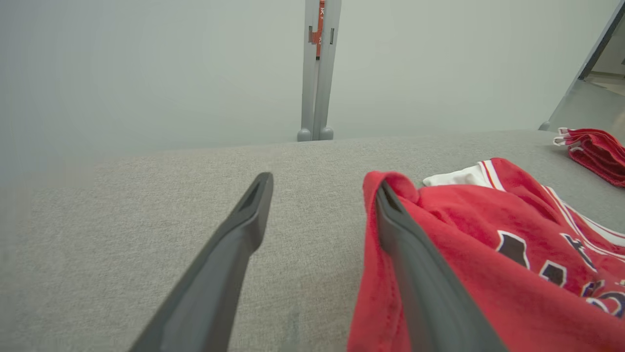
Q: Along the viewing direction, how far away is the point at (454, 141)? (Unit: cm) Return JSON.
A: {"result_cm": 43.1}
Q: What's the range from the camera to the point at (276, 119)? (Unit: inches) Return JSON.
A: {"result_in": 25.8}
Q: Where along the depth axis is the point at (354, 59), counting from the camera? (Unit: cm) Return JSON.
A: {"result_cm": 61.4}
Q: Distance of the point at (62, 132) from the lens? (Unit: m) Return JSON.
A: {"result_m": 0.537}
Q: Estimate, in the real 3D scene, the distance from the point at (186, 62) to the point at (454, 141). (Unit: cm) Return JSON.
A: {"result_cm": 58.0}
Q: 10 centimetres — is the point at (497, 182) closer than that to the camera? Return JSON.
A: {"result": false}
